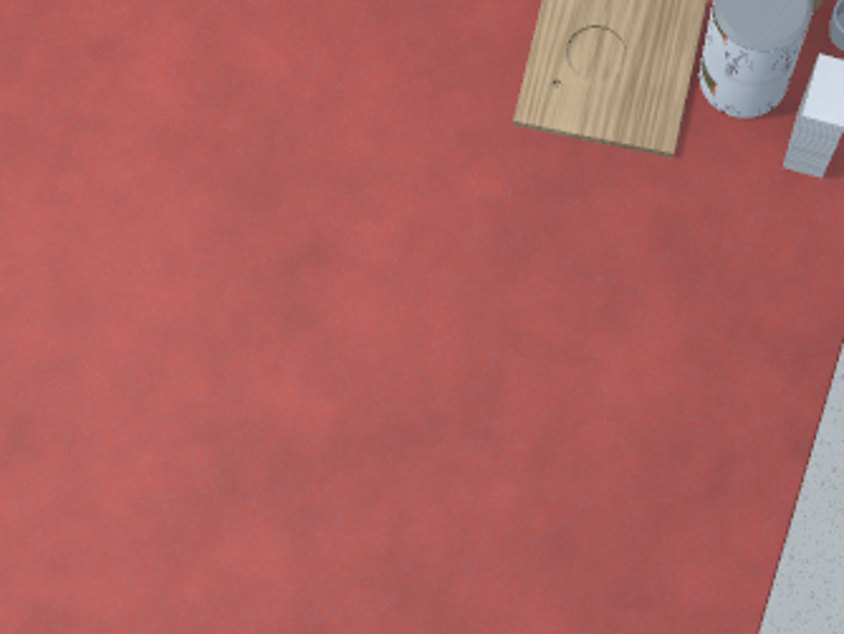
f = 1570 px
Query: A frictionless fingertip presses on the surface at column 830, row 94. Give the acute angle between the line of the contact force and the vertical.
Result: 0 degrees
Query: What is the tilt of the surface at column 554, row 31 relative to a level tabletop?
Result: 1 degree
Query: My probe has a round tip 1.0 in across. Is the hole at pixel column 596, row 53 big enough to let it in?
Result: Yes
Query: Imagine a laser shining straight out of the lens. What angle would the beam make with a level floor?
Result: 74 degrees
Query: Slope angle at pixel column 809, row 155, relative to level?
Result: 90 degrees
